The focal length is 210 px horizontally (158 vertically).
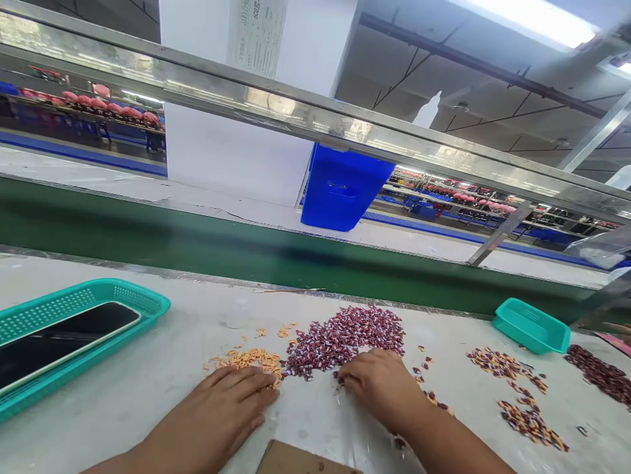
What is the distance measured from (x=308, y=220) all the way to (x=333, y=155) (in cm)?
38.4

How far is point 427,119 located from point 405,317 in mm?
573

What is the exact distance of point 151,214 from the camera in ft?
2.622

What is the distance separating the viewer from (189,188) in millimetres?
1138

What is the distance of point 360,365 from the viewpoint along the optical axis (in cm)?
30.0

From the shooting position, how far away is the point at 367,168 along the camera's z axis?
2.805 feet

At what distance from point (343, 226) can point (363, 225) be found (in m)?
0.282

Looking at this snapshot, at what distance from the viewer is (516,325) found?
20.57 inches

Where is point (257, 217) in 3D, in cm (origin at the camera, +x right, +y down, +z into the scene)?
(-24.9, -11.0, 93.5)

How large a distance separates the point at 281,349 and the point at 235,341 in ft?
0.263

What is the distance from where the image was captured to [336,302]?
1.681 ft

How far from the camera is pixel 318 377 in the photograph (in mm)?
337

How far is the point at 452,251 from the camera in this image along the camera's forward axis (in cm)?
113.0

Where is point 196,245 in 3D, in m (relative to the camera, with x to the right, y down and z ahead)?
(-0.378, 0.038, 0.706)

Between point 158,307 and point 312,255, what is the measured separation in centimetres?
45.2

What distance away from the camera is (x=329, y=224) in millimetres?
1008

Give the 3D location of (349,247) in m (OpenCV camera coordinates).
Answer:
(0.148, 0.060, 0.879)

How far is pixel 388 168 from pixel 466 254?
82.2 cm
